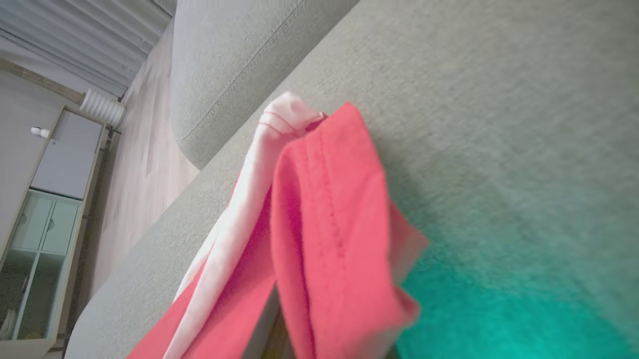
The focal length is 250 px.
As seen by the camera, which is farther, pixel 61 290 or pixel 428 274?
pixel 61 290

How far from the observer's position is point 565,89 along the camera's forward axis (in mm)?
73

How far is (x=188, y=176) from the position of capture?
1.143 m

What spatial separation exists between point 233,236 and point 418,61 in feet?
0.366

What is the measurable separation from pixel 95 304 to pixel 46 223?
197.9cm

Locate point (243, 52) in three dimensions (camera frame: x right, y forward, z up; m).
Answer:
(-0.106, 0.336, 0.204)

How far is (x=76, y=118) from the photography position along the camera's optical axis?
214.5 centimetres

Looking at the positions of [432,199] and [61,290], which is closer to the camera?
[432,199]

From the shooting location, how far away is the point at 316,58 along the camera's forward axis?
178 millimetres

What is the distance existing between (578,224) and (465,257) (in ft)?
0.096

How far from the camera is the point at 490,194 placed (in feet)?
0.252

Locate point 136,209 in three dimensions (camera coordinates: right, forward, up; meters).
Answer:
(-1.113, 1.471, -0.060)

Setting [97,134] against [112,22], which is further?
[112,22]

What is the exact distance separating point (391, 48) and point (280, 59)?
24.8 centimetres

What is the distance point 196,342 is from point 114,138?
3.375 metres

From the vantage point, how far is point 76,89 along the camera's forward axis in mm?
2547

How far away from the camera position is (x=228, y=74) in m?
0.351

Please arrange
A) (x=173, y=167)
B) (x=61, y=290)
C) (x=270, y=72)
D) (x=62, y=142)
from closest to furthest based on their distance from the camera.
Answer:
1. (x=270, y=72)
2. (x=173, y=167)
3. (x=61, y=290)
4. (x=62, y=142)

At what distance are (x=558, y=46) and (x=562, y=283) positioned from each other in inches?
3.03

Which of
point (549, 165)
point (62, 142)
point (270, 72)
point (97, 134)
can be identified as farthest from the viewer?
point (97, 134)

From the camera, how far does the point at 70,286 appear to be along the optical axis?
5.124 ft

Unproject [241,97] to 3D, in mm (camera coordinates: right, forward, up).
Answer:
(-115, 359, 150)

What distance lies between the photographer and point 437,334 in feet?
0.235
